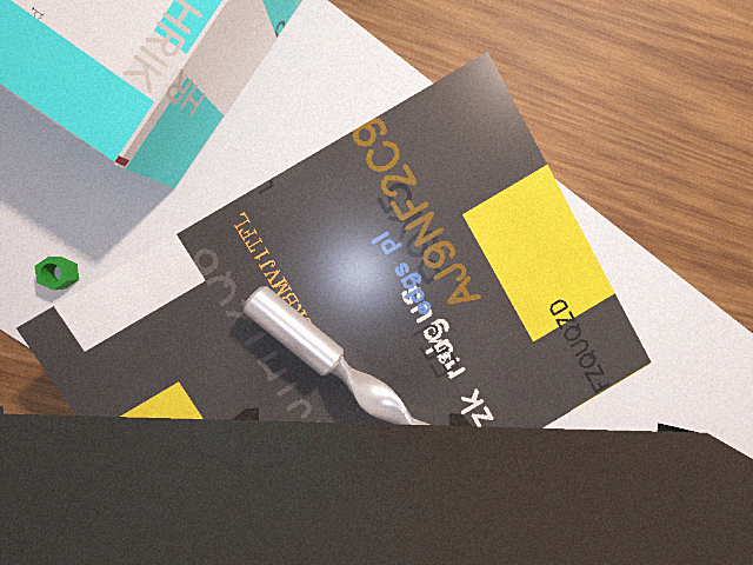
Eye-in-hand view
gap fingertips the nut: 15.1 cm.
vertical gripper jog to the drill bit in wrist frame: Up 2.0 cm.
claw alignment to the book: Right 0.8 cm; up 4.8 cm.
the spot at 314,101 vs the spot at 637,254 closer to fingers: The spot at 314,101.
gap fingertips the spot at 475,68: 13.0 cm.
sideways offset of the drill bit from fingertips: Left 1.0 cm.
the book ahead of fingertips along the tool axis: 1.8 cm.
